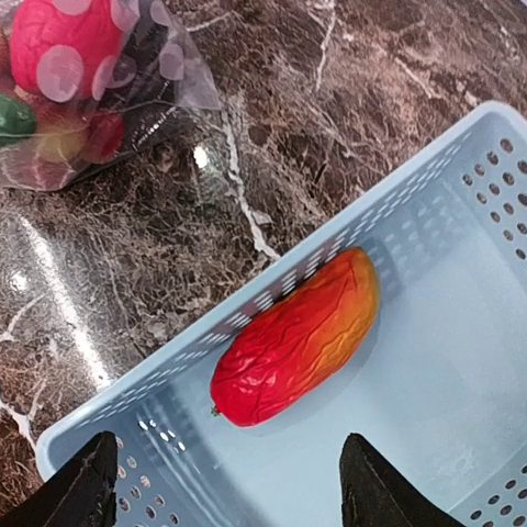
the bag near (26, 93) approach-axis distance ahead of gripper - 11 cm
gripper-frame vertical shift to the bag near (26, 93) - Up by 10 cm
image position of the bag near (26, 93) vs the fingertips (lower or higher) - Higher
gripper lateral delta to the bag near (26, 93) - Left by 10 cm
